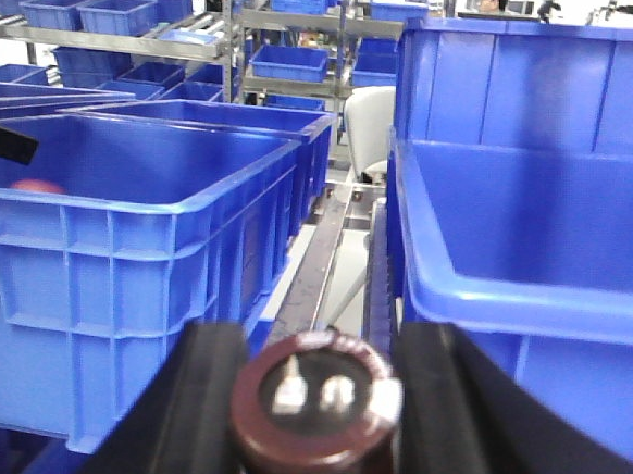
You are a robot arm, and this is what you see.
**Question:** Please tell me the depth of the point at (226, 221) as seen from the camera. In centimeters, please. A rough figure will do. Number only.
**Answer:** 40

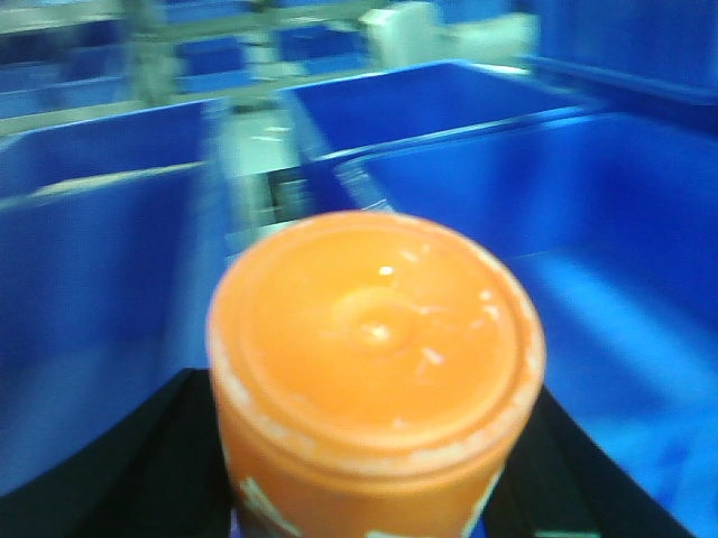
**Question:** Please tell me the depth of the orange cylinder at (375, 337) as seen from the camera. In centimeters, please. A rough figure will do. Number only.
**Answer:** 9

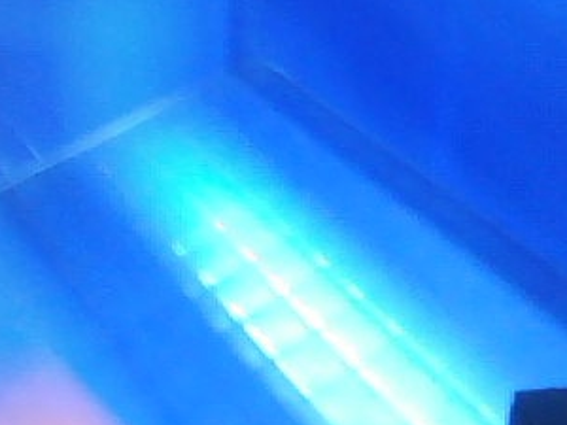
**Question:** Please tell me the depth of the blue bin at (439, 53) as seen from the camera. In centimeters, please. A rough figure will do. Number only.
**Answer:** 36

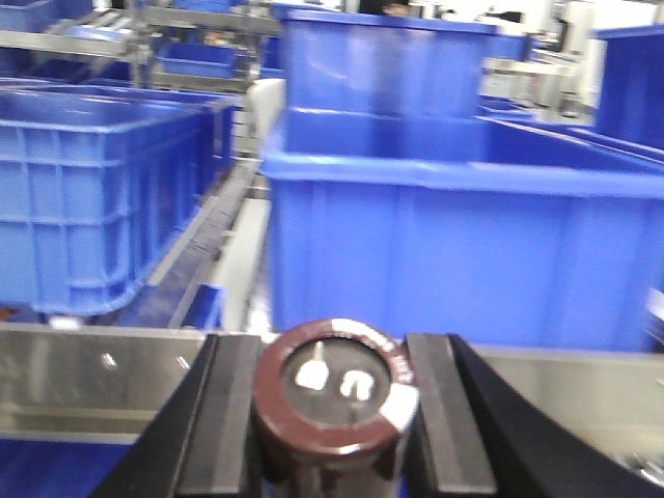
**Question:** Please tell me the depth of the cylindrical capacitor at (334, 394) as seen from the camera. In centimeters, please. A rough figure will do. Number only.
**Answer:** 9

